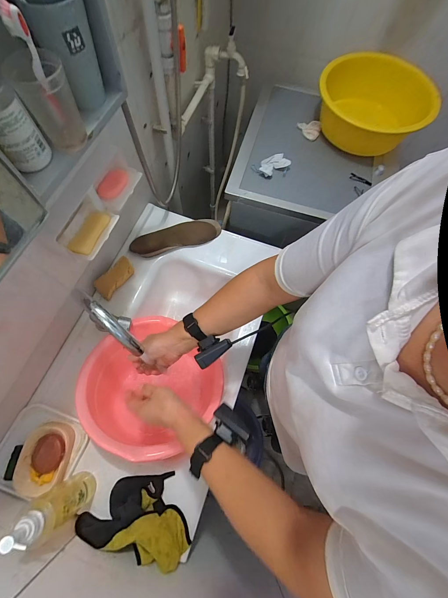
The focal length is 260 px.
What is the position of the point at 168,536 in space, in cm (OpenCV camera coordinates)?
(-10.9, 47.1, 52.4)

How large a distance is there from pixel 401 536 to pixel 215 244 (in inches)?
28.05

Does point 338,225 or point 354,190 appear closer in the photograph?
point 338,225

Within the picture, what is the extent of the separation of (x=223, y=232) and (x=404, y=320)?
0.65m

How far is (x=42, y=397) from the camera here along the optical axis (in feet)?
2.03

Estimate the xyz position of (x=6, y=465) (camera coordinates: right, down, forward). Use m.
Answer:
(-0.463, 0.352, 0.554)

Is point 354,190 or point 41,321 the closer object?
point 41,321

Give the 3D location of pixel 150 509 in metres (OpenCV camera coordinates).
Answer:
(-0.152, 0.437, 0.548)

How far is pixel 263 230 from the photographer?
0.89 metres

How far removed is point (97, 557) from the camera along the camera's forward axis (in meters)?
0.48

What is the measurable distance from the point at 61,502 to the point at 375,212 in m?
0.65

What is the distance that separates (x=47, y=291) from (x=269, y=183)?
669 mm

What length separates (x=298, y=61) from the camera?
884 millimetres

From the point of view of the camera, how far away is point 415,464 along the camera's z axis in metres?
0.20

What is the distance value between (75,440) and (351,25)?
1356mm

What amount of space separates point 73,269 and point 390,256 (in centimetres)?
60.8

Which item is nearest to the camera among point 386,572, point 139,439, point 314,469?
point 386,572

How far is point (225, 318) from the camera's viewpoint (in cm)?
47.2

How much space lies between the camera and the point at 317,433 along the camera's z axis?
28.2 cm

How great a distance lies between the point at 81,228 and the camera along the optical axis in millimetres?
528

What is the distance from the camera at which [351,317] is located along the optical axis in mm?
258

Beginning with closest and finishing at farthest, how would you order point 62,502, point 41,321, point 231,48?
point 62,502
point 41,321
point 231,48

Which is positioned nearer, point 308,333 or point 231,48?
point 308,333
